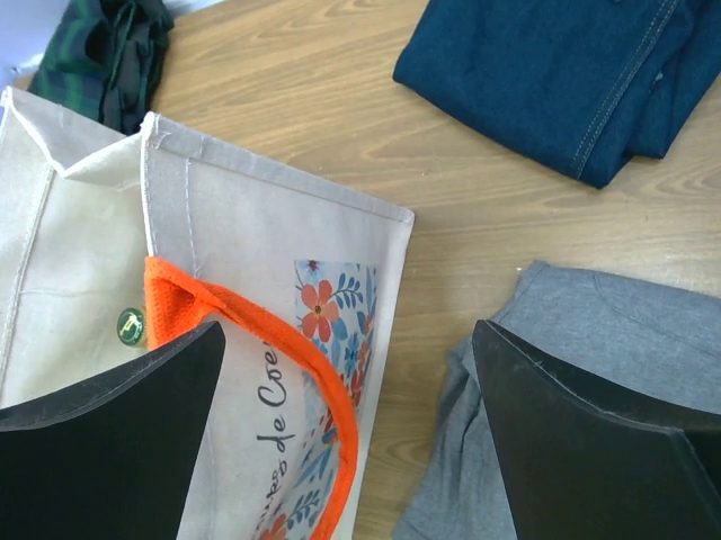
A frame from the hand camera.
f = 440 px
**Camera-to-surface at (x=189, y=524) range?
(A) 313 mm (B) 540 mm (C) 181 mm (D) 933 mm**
C

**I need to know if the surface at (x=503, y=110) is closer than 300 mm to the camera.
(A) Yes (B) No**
B

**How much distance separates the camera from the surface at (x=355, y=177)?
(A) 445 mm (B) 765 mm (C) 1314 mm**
A

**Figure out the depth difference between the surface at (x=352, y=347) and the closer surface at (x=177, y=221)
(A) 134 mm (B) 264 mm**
A

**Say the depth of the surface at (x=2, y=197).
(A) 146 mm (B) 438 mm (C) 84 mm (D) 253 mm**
D

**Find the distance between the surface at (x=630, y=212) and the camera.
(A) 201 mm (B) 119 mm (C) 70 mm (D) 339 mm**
D

